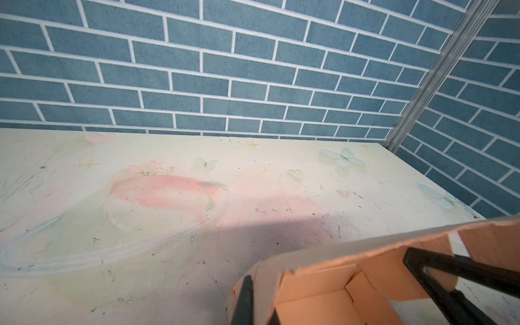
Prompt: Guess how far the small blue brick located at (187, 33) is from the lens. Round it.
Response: 0.35 meters

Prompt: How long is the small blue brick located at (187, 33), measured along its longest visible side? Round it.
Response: 0.12 meters

